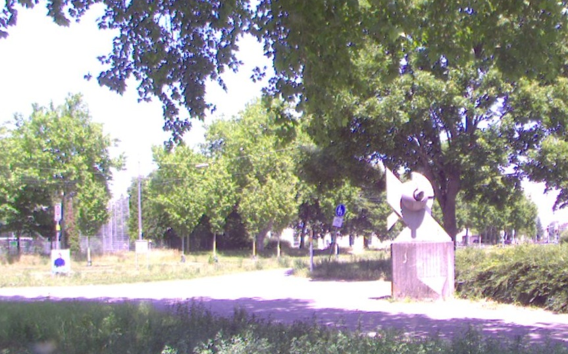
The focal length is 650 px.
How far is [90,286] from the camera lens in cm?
2448

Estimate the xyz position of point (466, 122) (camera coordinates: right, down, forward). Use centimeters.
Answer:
(712, -205, 2479)

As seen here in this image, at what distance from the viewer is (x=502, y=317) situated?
11.9 m

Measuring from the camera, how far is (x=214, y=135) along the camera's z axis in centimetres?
7141

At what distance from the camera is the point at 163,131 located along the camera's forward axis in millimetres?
14129

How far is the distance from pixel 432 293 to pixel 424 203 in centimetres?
218

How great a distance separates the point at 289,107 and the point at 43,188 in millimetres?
62872

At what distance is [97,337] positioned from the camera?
903cm

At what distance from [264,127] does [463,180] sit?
44302 mm

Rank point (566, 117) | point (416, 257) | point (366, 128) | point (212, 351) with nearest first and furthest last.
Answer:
point (212, 351)
point (416, 257)
point (566, 117)
point (366, 128)

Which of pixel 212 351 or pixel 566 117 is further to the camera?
pixel 566 117

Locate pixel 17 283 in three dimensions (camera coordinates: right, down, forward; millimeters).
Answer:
(-9655, 3839, 24929)

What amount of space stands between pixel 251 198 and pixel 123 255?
1334 cm

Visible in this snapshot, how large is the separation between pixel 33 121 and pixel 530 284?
177 ft

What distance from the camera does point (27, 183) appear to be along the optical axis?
199 feet

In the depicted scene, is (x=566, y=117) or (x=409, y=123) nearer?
(x=566, y=117)

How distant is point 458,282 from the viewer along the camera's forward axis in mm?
16217

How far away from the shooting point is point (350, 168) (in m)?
24.3

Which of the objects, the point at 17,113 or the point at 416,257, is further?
the point at 17,113

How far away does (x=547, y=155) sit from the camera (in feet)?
66.9

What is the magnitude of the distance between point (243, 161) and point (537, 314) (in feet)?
175

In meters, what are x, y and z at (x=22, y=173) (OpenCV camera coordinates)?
(-21.50, -0.03, 57.71)

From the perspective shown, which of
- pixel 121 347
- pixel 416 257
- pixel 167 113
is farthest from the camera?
pixel 416 257
